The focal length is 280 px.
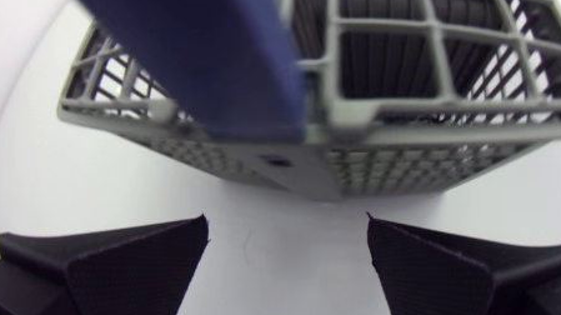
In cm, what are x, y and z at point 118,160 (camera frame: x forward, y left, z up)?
(21.4, 13.9, -0.3)

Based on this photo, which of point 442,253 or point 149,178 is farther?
point 149,178

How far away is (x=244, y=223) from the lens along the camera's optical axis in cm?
17.1

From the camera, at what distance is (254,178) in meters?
0.152

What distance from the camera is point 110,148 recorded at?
220 millimetres

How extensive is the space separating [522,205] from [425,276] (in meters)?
0.134

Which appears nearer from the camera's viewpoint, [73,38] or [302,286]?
[302,286]

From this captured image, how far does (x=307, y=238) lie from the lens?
15.9cm

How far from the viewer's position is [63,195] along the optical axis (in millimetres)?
228

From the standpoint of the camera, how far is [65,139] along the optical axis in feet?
0.813

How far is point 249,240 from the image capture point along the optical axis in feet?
0.550

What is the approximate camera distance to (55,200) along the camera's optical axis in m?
0.231

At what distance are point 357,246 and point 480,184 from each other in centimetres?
8.3

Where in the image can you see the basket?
(409, 85)

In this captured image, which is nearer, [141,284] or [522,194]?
[141,284]

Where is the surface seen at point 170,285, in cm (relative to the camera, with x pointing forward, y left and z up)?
(7.6, 3.4, -3.9)

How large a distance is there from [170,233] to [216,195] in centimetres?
10.1

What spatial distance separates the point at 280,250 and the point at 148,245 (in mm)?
105
